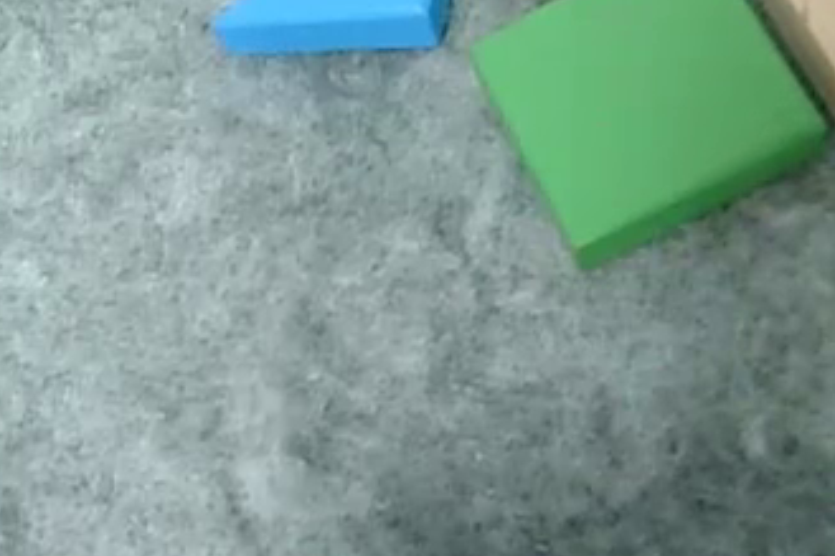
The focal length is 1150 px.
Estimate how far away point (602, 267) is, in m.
0.150
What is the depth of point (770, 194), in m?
0.147
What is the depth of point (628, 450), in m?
0.142
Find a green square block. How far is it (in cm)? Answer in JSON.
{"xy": [643, 90], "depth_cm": 14.6}
